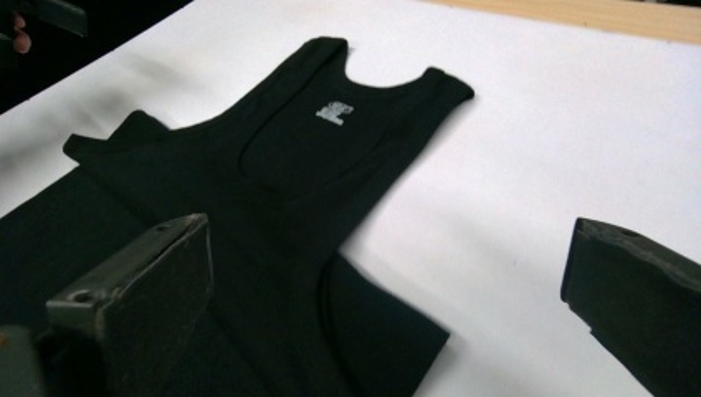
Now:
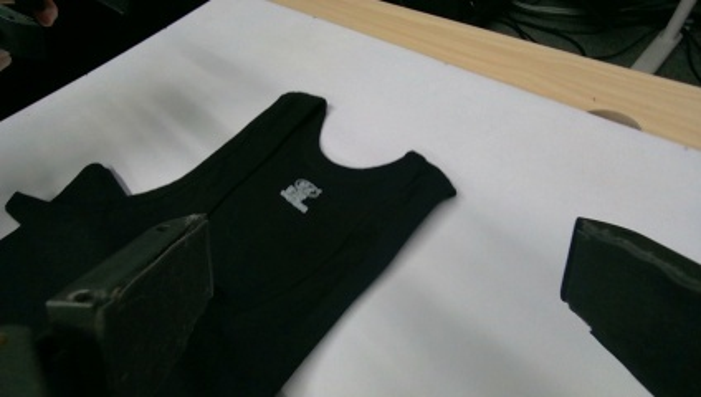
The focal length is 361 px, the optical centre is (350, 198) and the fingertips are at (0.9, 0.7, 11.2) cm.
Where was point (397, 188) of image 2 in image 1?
[421, 97]
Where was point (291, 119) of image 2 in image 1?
[318, 59]
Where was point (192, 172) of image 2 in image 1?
[231, 108]
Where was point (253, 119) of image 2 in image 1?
[281, 63]
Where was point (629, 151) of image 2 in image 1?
[618, 49]
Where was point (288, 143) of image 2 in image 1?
[318, 76]
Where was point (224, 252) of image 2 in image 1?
[271, 161]
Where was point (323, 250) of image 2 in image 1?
[362, 148]
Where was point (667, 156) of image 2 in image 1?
[652, 50]
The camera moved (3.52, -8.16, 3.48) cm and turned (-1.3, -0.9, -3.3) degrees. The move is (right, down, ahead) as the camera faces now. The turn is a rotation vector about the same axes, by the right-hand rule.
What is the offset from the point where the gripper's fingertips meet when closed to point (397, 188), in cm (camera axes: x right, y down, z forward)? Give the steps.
Match in image 1: (421, 97)
Lens distortion: small
With the camera's turn undone = (421, 97) rotated by (1.3, 0.9, 3.3) degrees = (433, 92)
Disparity in y = 92 - 188 = -96 px
Pixels from centre = 92 - 198 = -106 px
Depth = (focal length * move down - pixels from centre * move ahead) / disparity = (361 * (-8.16) - (-106) * 3.48) / (-96) = (-2945.76 - (-368.88)) / (-96) = -2576.88 / (-96) = 26.8 cm
Right of the camera = (x - centre x) * depth / focal length = (397 - 350) * 26.8 / 361 = 3.5 cm
Down from the camera = (y - centre y) * depth / focal length = (188 - 198) * 26.8 / 361 = -0.7 cm
Offset = (right, down, depth) - fingertips = (3.5, -0.7, 26.8) - (0.9, 0.7, 11.2) = (2.6, -1.4, 15.6) cm
Between the fingers? no
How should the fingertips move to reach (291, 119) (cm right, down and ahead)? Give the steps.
Match in image 1: (318, 59)
Lens distortion: small
With the camera's turn undone = (318, 59) rotated by (1.3, 0.9, 3.3) degrees = (332, 48)
Disparity in y = 48 - 119 = -71 px
Pixels from centre = 48 - 198 = -150 px
Depth = (focal length * move down - pixels from centre * move ahead) / disparity = (361 * (-8.16) - (-150) * 3.48) / (-71) = (-2945.76 - (-522)) / (-71) = -2423.76 / (-71) = 34.1 cm
Right of the camera = (x - centre x) * depth / focal length = (291 - 350) * 34.1 / 361 = -5.6 cm
Down from the camera = (y - centre y) * depth / focal length = (119 - 198) * 34.1 / 361 = -7.5 cm
Offset = (right, down, depth) - fingertips = (-5.6, -7.5, 34.1) - (0.9, 0.7, 11.2) = (-6.5, -8.2, 22.9) cm
Between the fingers? no
